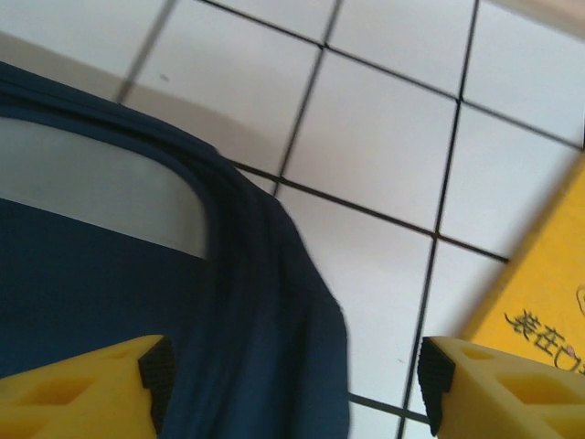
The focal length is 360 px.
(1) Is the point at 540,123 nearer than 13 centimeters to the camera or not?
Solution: no
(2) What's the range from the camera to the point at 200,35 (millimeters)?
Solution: 222 millimeters
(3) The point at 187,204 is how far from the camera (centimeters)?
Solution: 19.1 centimeters
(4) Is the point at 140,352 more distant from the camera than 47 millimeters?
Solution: yes
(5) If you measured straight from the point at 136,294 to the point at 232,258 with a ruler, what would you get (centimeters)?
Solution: 4.9 centimeters
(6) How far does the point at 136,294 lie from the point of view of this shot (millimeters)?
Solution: 175 millimeters
